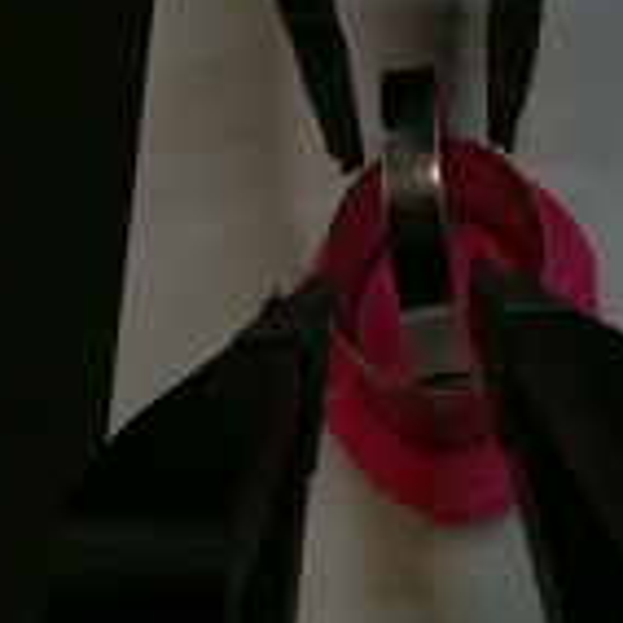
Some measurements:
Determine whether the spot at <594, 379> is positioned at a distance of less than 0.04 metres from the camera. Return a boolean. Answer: false
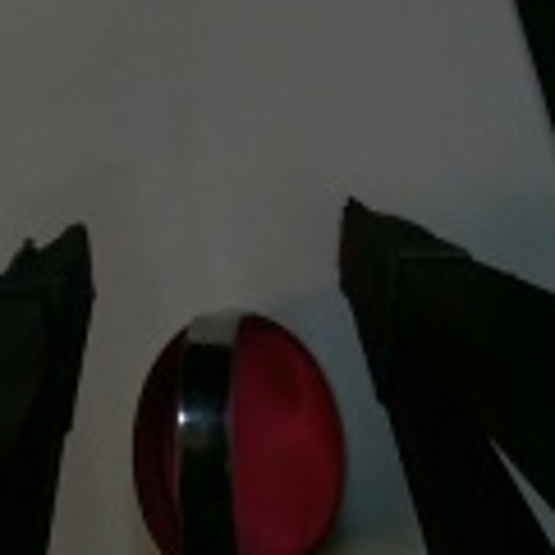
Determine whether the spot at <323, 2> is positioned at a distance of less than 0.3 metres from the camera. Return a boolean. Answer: true
